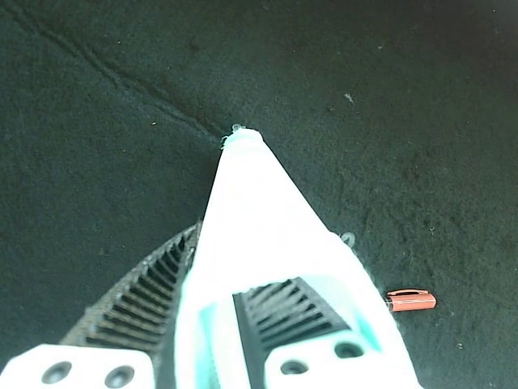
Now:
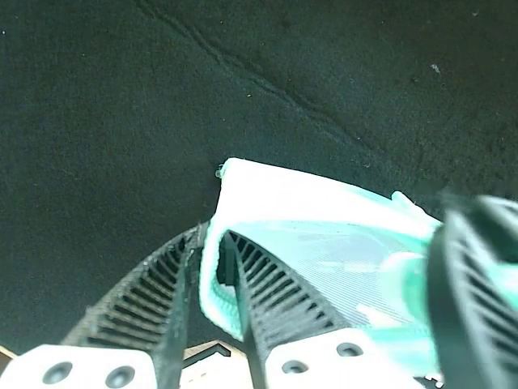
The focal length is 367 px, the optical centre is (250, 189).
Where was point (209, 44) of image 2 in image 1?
[104, 64]
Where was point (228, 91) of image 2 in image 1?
[128, 117]
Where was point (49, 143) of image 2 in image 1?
out of view
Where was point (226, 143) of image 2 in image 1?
[127, 178]
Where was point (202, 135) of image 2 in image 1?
[97, 171]
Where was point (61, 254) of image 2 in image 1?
out of view
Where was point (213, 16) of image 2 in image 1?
[108, 31]
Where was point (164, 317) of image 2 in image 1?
on the gripper
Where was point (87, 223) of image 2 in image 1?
out of view
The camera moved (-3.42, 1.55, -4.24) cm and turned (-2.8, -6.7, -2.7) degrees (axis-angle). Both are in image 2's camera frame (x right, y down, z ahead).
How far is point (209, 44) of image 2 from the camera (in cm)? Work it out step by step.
In image 1: (104, 64)
Lens distortion: small
Corrected for the turn = (104, 64) rotated by (2.8, 6.7, 2.7) degrees = (156, 43)
Disparity in x = 156 - 209 = -53 px
Pixels from centre = 156 - 250 = -94 px
Depth = (focal length × move right - pixels from centre × move ahead) / disparity = (367 × (-3.42) - (-94) × (-4.24)) / (-53) = (-1255.14 - 398.56) / (-53) = -1653.7 / (-53) = 31.2 cm
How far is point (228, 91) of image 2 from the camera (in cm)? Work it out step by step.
In image 1: (128, 117)
Lens distortion: small
Corrected for the turn = (128, 117) rotated by (2.8, 6.7, 2.7) degrees = (177, 96)
Disparity in x = 177 - 228 = -51 px
Pixels from centre = 177 - 250 = -73 px
Depth = (focal length × move right - pixels from centre × move ahead) / disparity = (367 × (-3.42) - (-73) × (-4.24)) / (-51) = (-1255.14 - 309.52) / (-51) = -1564.66 / (-51) = 30.7 cm
